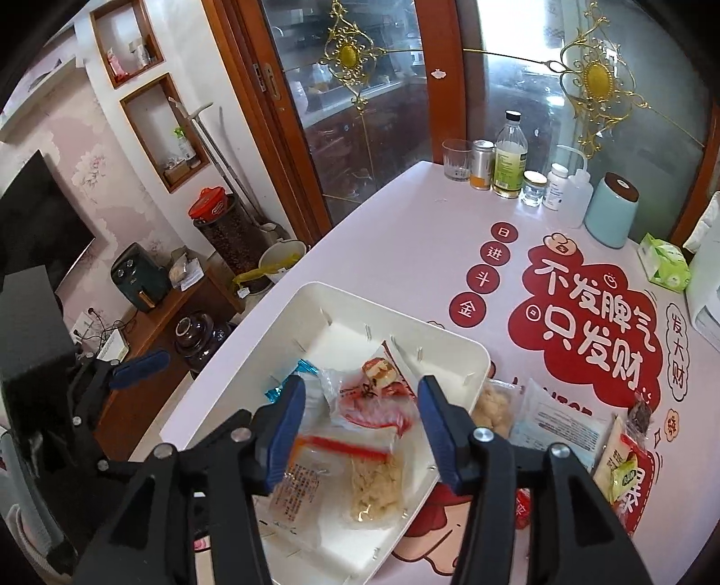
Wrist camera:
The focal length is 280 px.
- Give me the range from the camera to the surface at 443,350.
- 30.4 centimeters.
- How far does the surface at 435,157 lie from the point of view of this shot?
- 63.7 centimeters.
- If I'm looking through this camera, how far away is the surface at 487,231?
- 47.2 centimeters.
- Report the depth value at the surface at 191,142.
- 105.7 centimeters.
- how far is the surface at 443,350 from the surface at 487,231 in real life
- 29.6 centimeters.
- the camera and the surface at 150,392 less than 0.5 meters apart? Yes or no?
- No.
